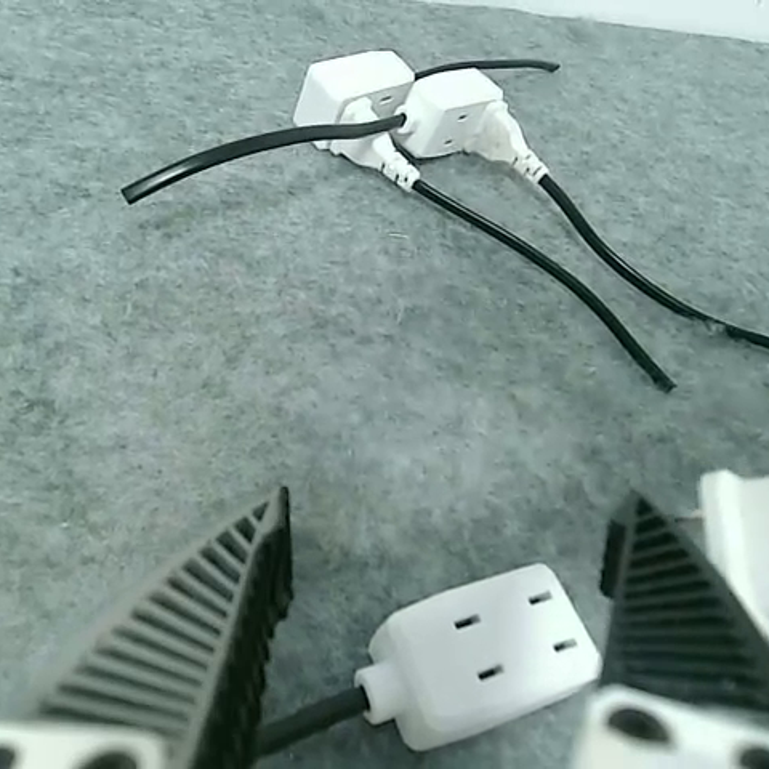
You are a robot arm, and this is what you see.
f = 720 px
The longest visible dimension of the plug seen at (492, 649) is 5.6 cm.
Measured from the camera, the white socket block seen at (447, 103) is 29.7 cm away.
